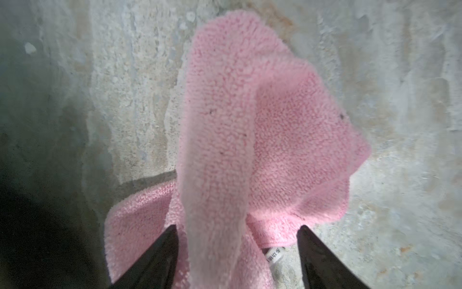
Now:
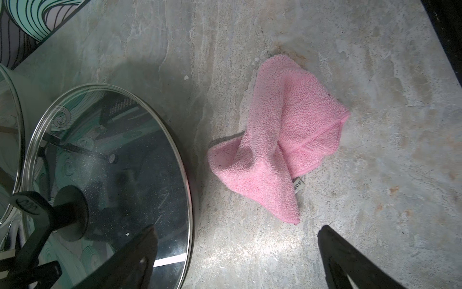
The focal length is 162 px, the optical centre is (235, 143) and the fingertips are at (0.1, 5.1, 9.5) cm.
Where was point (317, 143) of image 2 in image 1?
[313, 208]
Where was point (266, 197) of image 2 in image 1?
out of view
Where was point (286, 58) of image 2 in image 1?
[258, 24]
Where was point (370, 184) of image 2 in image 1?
[376, 243]
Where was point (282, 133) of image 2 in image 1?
[251, 196]
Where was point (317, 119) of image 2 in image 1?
[317, 167]
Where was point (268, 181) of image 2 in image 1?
out of view
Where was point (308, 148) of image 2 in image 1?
[297, 217]
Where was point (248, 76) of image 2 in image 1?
[176, 55]
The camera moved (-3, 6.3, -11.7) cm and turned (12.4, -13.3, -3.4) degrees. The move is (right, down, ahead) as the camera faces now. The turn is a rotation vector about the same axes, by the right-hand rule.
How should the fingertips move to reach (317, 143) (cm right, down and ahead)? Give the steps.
In image 1: (313, 208)
Lens distortion: small
With the camera's turn undone = (313, 208) rotated by (-12.4, 13.3, 3.4) degrees = (376, 278)
Disparity in y = 278 - 143 = 135 px
Pixels from centre = 278 - 143 = 135 px
Depth = (focal length × move down - pixels from centre × move ahead) / disparity = (162 × 6.3 - 135 × (-11.7)) / 135 = (1020.6 - (-1579.5)) / 135 = 2600.1 / 135 = 19.3 cm
Right of the camera = (x - centre x) × depth / focal length = (317 - 235) × 19.3 / 162 = 9.8 cm
Down from the camera = (y - centre y) × depth / focal length = (143 - 143) × 19.3 / 162 = 0.0 cm
From the fingertips = (right, down, depth) - fingertips = (9.8, 0.0, 19.3) - (0.1, 5.1, 9.5) = (9.7, -5.1, 9.8) cm
Would the fingertips close on that exact spot? no
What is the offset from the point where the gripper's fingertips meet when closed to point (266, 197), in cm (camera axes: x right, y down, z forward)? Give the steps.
In image 1: out of view, so can't triangulate
Estimated depth ≈ 19.8 cm
Right of the camera ≈ 3.8 cm
Down from the camera ≈ 6.2 cm
From the fingertips = (right, down, depth) - fingertips = (3.8, 6.2, 19.8) - (0.1, 5.1, 9.5) = (3.7, 1.1, 10.3) cm
Would the fingertips close on that exact spot? no
